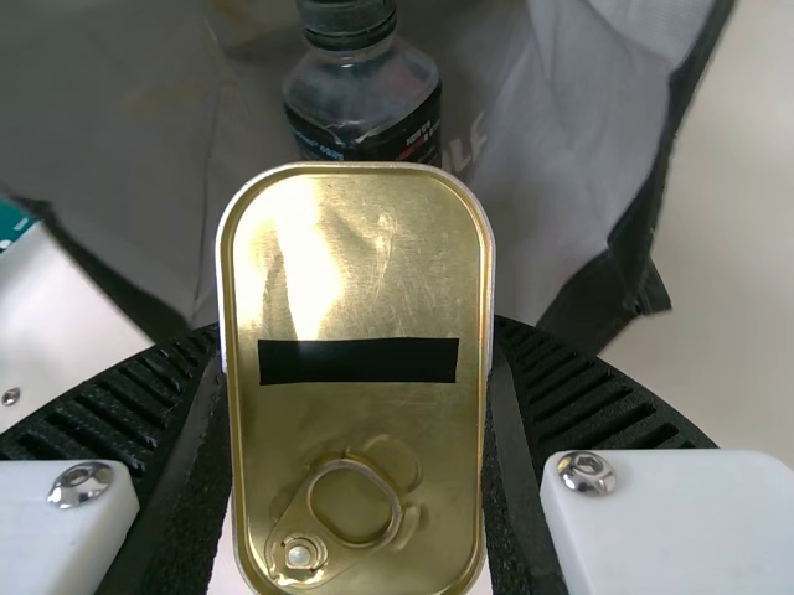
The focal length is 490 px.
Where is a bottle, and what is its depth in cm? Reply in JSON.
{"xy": [361, 101], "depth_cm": 21.0}
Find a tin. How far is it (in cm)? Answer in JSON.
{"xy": [361, 434], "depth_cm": 10.0}
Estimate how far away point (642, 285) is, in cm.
15.7
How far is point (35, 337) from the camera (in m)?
0.393
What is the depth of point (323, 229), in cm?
9.7
